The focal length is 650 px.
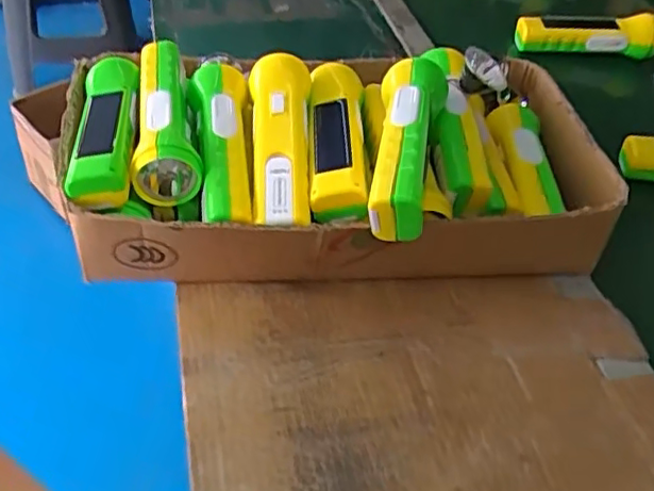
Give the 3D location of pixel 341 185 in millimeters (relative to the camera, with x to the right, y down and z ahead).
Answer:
(10, -43, 470)

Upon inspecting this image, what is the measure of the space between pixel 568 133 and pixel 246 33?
0.426 m

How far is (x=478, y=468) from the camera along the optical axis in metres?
0.424

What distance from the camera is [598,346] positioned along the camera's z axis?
496mm

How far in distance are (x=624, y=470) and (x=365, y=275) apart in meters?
0.216

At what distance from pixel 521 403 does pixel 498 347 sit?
0.049 m

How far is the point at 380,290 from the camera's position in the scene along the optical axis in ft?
1.716

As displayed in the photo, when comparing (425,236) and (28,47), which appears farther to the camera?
(28,47)

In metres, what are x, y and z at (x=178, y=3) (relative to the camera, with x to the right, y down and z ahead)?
(-0.197, -0.319, 0.850)

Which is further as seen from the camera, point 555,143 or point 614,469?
point 555,143

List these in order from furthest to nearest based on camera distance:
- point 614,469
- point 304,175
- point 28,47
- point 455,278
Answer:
point 28,47 → point 455,278 → point 304,175 → point 614,469

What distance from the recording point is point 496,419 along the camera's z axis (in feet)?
1.468

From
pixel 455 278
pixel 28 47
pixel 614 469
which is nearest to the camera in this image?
pixel 614 469

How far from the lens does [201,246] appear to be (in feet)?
1.532

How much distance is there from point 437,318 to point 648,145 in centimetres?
30.5

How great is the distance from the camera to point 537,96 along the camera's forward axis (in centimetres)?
63.0

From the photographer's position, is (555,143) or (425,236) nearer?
(425,236)

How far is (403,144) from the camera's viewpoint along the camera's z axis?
462mm

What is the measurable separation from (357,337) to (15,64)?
1.557 m

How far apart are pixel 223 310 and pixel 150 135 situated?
0.141 meters

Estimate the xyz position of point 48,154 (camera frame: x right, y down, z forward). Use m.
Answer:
(-0.590, -0.191, 1.346)

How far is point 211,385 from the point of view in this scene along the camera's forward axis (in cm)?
44.0

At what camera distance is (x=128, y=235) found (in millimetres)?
454
